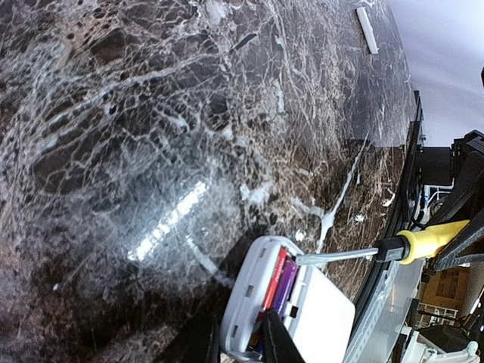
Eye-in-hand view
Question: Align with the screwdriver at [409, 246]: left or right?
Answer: Right.

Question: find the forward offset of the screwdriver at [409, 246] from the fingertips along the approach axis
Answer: About 3.2 cm.

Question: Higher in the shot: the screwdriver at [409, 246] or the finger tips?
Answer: The screwdriver at [409, 246].

